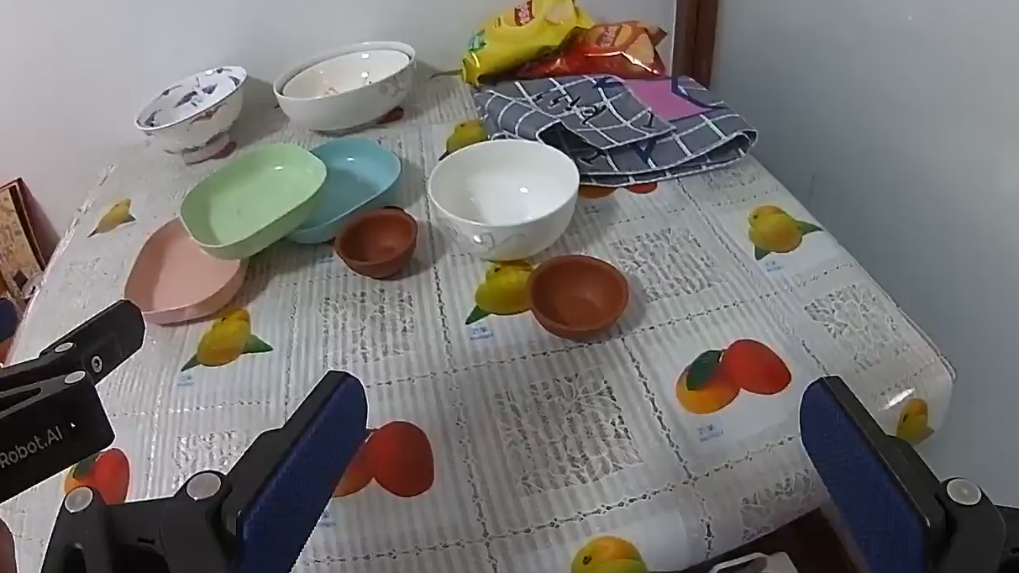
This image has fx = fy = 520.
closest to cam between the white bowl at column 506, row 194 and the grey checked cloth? white bowl
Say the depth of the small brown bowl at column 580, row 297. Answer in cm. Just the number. 38.3
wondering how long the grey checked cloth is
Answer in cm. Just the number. 28.1
